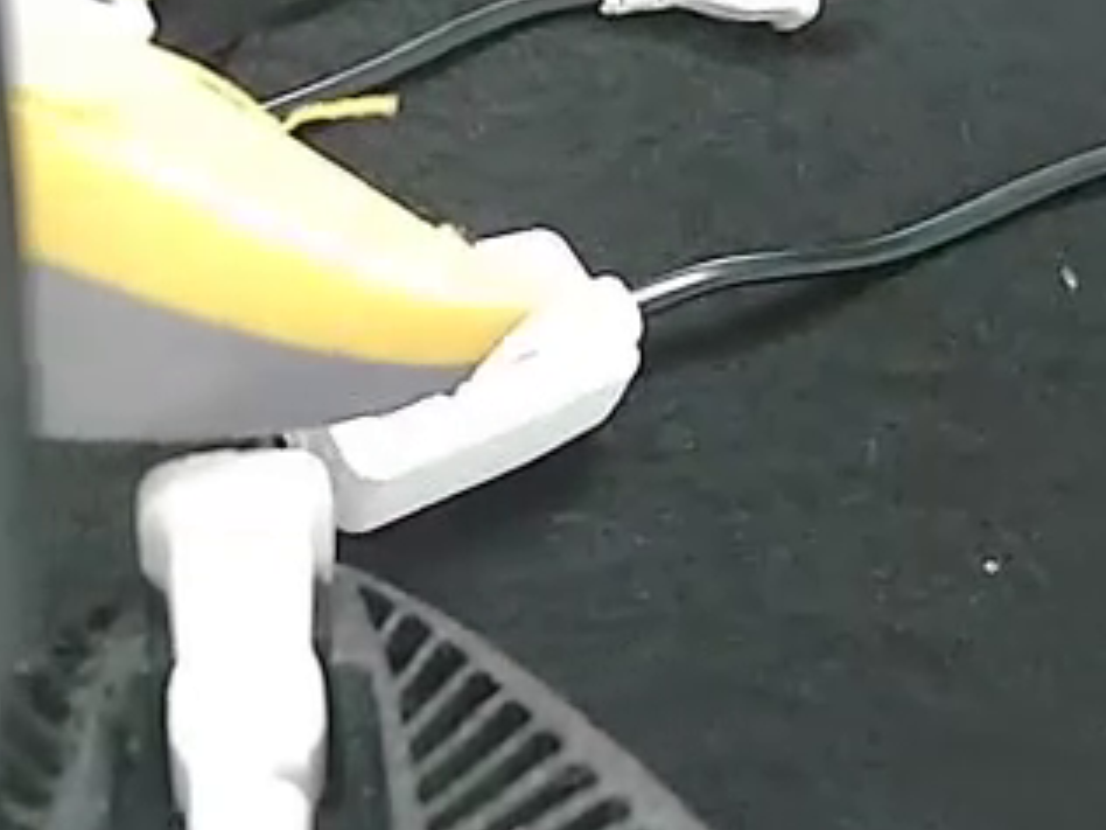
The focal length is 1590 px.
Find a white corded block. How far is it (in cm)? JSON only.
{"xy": [232, 523], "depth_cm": 12.7}
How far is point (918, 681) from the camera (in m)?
0.232
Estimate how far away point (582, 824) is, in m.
0.099
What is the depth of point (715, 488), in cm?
24.3
